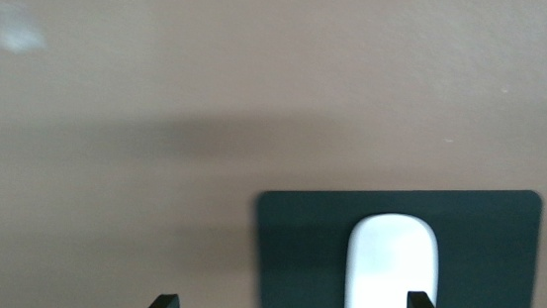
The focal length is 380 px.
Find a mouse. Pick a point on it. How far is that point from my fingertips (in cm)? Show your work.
Where the fingertips would meet: at (295, 299), depth ≈ 16.4 cm
Mouse: at (392, 249), depth ≈ 26.9 cm
Ahead = object depth - fingertip depth = 26.9 - 16.4 = 10.5 cm
Right of the fingertips ≈ 6.1 cm
Down from the fingertips ≈ 0.4 cm
Total distance = √(ahead² + right² + down²) = √(10.5² + 6.1² + 0.4²) = 12.1 cm
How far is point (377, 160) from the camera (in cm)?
27.1
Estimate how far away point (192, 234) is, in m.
0.283
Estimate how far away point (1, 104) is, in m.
0.267
